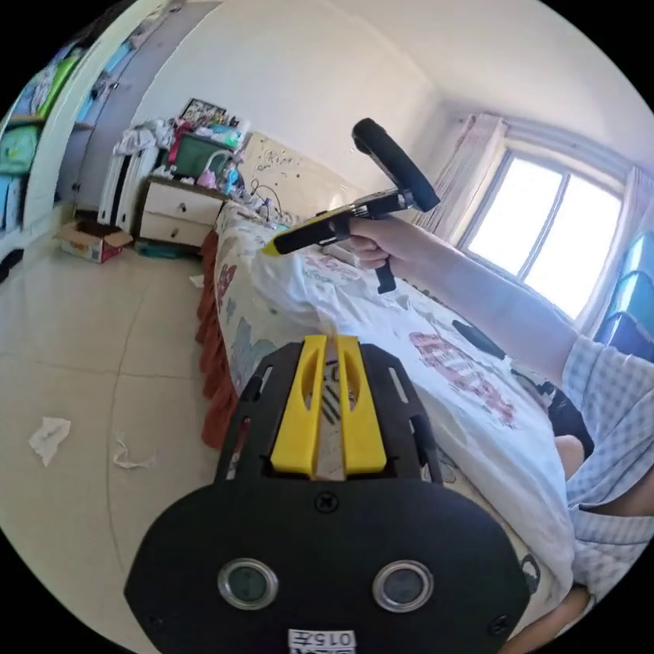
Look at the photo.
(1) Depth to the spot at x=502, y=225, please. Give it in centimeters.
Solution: Depth: 174.8 centimetres.
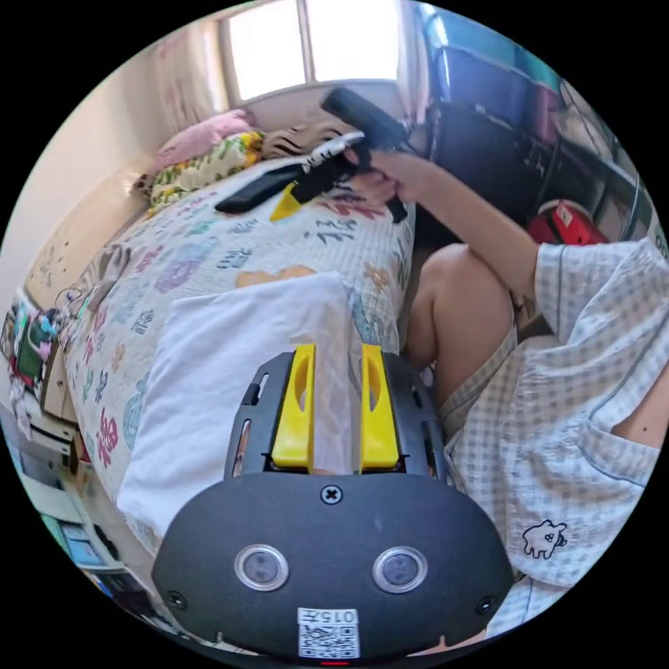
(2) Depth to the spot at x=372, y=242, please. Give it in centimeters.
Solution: Depth: 33.0 centimetres.
